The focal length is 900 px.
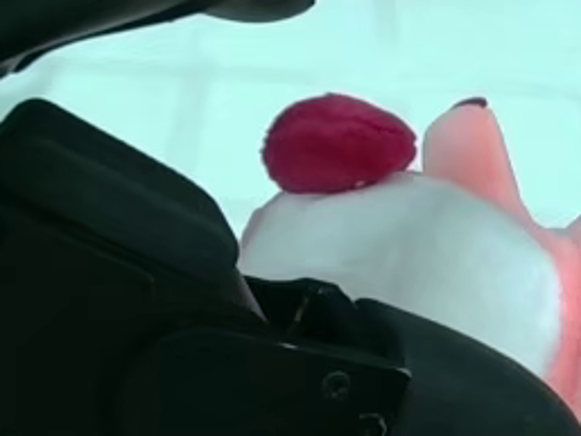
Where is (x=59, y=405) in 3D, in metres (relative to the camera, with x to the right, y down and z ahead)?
(-0.023, 0.019, 0.093)

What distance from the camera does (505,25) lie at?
456mm

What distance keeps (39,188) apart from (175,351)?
0.021m

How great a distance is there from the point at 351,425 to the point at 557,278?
10.0 centimetres

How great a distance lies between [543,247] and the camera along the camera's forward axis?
19.4cm

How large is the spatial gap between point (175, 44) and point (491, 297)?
0.943ft

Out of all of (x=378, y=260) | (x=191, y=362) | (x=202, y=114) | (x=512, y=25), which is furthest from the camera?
(x=512, y=25)

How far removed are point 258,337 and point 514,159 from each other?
299mm

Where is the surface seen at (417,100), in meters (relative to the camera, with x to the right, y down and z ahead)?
(0.058, -0.054, 0.407)

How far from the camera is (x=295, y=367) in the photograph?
100 millimetres

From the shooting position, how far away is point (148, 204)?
0.101 meters

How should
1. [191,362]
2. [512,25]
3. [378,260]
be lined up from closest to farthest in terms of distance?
1. [191,362]
2. [378,260]
3. [512,25]

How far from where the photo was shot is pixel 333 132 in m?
0.196

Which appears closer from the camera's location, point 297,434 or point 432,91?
point 297,434

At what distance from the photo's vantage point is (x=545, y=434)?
116 mm

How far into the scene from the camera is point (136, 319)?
0.094 metres

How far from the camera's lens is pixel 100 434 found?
0.095 metres

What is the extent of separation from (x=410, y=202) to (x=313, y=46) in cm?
25.8

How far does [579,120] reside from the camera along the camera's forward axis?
0.399 m

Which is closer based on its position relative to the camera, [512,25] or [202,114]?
[202,114]

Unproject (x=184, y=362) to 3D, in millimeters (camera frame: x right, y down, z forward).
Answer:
(-11, 15, 96)

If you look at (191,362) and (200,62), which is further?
(200,62)

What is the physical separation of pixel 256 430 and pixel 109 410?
0.052ft
